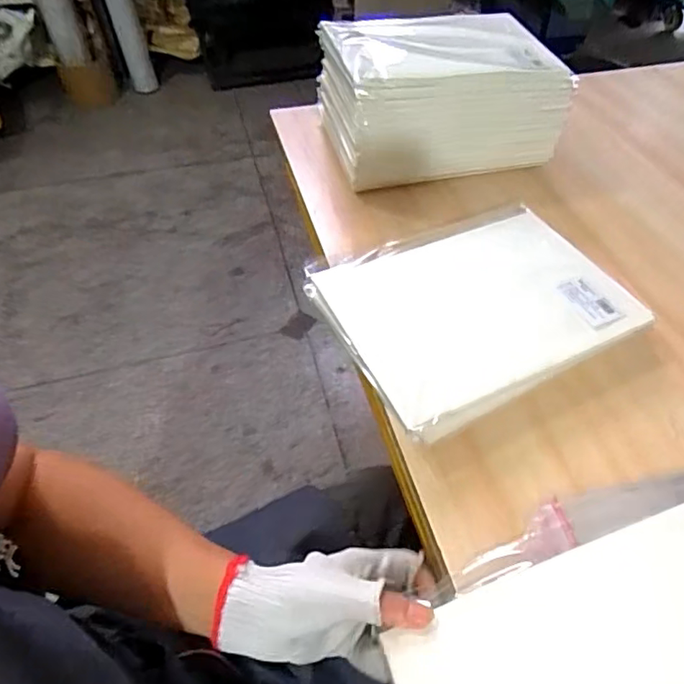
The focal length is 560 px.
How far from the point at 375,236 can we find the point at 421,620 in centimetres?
43.2

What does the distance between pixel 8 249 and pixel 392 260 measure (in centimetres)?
184.5

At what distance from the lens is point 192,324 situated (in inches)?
67.73

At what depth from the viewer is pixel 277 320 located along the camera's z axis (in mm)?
1698

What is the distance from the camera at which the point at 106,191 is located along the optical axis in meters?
2.14

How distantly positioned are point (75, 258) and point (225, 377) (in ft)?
2.56

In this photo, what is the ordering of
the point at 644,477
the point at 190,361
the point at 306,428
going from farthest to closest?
the point at 190,361, the point at 306,428, the point at 644,477

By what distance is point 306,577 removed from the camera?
38.0 centimetres

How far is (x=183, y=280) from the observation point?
1.82 m

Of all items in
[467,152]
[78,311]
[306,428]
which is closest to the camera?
[467,152]

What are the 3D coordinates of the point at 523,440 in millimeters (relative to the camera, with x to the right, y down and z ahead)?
(153, 82, 449)

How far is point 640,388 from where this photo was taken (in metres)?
0.48

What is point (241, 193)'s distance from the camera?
6.809 feet

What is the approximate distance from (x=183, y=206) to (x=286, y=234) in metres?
0.40

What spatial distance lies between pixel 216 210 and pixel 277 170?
10.77 inches

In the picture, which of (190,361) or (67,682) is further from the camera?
(190,361)

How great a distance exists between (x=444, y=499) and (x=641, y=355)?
239 mm

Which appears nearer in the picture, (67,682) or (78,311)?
(67,682)

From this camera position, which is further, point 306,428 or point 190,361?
point 190,361

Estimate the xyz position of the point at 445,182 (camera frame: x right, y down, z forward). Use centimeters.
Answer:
(13.6, -20.4, 70.0)

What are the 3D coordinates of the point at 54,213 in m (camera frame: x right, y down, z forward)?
(-0.974, -0.448, 2.092)

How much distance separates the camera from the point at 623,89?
823 mm

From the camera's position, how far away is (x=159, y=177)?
2170 millimetres
